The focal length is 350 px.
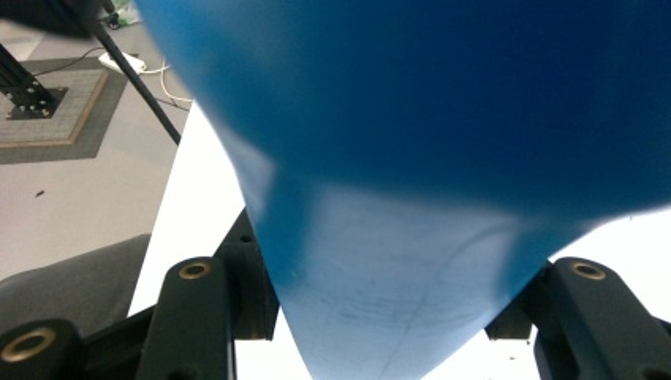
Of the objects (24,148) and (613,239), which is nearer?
(613,239)

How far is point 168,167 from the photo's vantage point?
48.14 inches

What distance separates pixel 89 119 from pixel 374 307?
65.96 inches

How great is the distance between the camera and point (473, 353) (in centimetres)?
23.7

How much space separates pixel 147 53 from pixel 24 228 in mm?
952

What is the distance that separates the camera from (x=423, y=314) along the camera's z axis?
0.069 meters

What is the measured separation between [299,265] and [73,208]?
4.539 feet

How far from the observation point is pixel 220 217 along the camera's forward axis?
307mm

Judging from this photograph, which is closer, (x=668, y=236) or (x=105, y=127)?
(x=668, y=236)

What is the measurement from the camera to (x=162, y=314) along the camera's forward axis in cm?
5.9

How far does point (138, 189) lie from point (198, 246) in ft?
3.431

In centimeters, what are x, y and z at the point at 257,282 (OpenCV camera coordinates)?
(-1.8, 2.1, 7.8)

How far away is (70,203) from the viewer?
1.152 metres

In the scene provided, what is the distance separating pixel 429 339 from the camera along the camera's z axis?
81 mm

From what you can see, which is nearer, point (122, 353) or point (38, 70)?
point (122, 353)

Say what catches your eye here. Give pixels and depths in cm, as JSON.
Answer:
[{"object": "blue pouch", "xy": [412, 159], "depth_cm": 4.0}]

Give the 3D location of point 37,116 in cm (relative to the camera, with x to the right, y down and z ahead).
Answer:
(-117.7, -28.9, 134.9)

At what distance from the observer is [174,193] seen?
32.5cm
